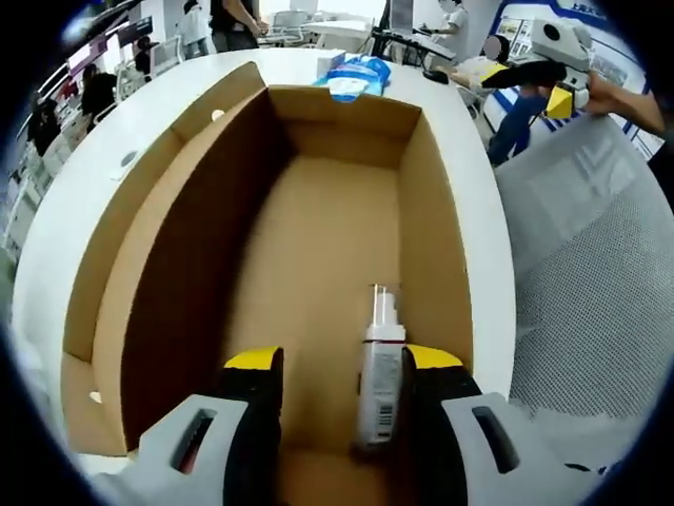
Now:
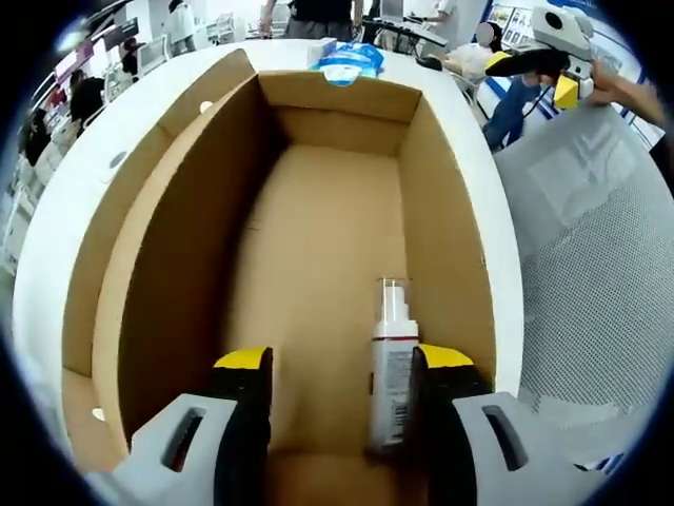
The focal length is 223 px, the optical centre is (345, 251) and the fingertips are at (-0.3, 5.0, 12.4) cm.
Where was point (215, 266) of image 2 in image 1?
[222, 268]
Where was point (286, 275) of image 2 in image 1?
[288, 280]
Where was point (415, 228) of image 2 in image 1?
[409, 238]
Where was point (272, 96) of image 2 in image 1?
[280, 109]
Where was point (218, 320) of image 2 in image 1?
[222, 320]
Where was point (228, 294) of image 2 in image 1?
[232, 296]
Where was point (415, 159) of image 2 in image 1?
[411, 173]
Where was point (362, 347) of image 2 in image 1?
[352, 349]
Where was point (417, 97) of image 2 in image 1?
[417, 114]
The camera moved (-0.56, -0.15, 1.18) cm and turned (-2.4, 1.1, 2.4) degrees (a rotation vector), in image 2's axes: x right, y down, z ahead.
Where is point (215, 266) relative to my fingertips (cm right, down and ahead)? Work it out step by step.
Same point in image 1: (222, 268)
Lens distortion: too large to triangulate
Estimated depth ≈ 13.9 cm
Right of the camera ≈ -9.3 cm
Down from the camera ≈ 1.1 cm
From the fingertips = (right, down, depth) - fingertips = (-9.3, 1.1, 13.9) - (-0.3, 5.0, 12.4) = (-9.0, -3.9, 1.5) cm
If I closed now, would that point be between the fingertips? no
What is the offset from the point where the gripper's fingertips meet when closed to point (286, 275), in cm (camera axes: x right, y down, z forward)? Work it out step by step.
Same point in image 1: (288, 280)
Lens distortion: small
Corrected for the turn = (288, 280) rotated by (2.4, -1.1, -2.4) degrees = (285, 273)
Disparity in y = 273 - 275 = -2 px, too small to triangulate
Estimated depth ≈ 15.8 cm
Right of the camera ≈ -4.3 cm
Down from the camera ≈ 1.8 cm
From the fingertips = (right, down, depth) - fingertips = (-4.3, 1.8, 15.8) - (-0.3, 5.0, 12.4) = (-4.0, -3.2, 3.4) cm
If I closed now, would that point be between the fingertips? no
